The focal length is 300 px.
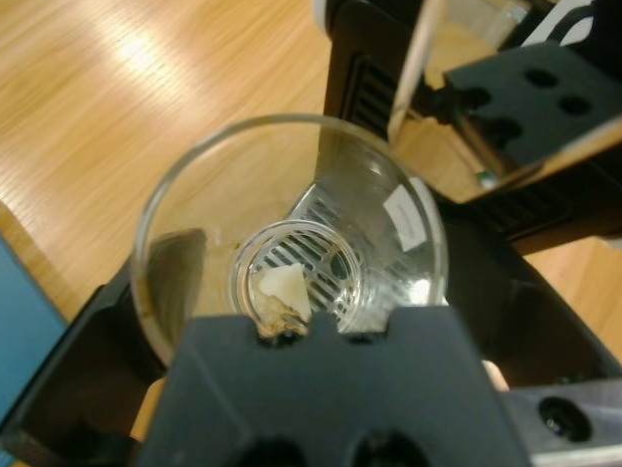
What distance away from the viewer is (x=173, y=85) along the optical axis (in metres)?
0.20

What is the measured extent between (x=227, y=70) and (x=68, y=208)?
13.3cm

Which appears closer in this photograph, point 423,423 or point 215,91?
point 423,423

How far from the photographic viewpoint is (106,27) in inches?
8.45

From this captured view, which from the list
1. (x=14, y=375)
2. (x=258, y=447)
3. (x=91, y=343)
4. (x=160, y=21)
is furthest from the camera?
(x=160, y=21)

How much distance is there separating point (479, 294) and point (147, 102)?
21.8 centimetres

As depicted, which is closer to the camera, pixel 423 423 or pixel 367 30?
pixel 423 423

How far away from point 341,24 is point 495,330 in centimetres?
8.7

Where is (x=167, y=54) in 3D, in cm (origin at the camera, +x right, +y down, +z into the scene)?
(-9.8, -12.2, 21.2)

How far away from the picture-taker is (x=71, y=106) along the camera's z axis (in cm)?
19.4

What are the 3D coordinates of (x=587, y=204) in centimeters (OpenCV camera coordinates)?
(6.4, -0.7, 6.8)

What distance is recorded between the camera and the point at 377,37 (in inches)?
2.72

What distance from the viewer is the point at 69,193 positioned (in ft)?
0.58

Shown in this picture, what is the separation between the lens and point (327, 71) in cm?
21.9

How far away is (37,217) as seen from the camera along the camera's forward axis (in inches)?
6.78

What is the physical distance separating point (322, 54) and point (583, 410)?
0.789ft

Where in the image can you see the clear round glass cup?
(288, 242)

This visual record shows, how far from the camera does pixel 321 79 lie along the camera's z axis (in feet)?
0.71
